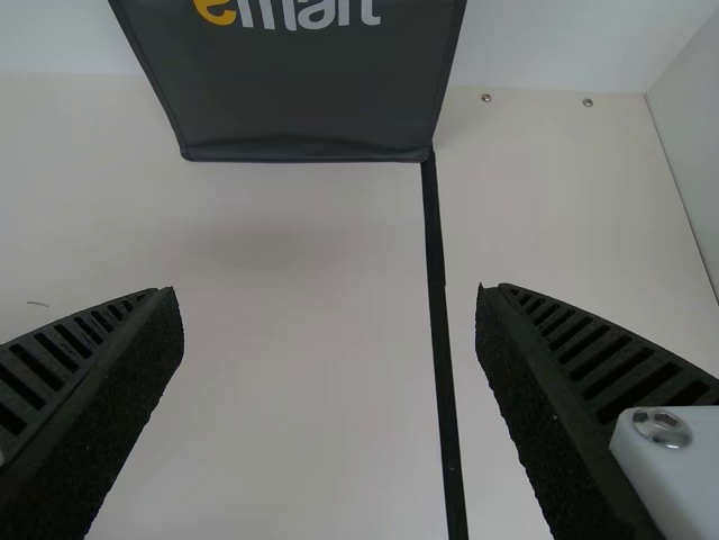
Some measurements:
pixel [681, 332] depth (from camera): 46 centimeters.
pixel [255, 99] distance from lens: 44 centimeters.
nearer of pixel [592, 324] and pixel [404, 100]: Pixel [592, 324].
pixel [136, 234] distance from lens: 48 centimeters.
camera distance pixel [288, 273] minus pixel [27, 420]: 40 centimeters.
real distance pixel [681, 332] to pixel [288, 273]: 42 centimeters.
